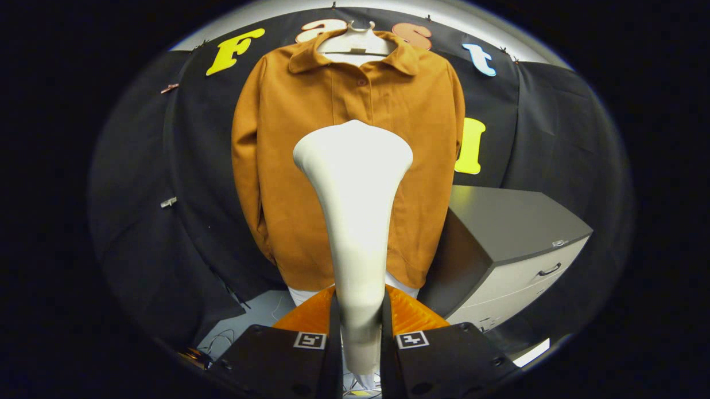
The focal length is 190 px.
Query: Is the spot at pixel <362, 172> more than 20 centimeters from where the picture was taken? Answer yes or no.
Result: No.
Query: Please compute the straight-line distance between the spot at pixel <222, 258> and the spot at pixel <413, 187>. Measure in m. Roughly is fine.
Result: I get 1.07 meters.
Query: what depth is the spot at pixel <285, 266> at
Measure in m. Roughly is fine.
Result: Roughly 0.36 meters from the viewpoint.
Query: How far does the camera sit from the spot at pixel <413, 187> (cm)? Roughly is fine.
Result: The camera is 31 centimeters from the spot at pixel <413, 187>.
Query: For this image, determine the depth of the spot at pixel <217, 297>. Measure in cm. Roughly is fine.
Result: I'd say 82 centimeters.
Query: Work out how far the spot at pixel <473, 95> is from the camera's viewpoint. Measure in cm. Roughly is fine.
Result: It's about 58 centimeters away.
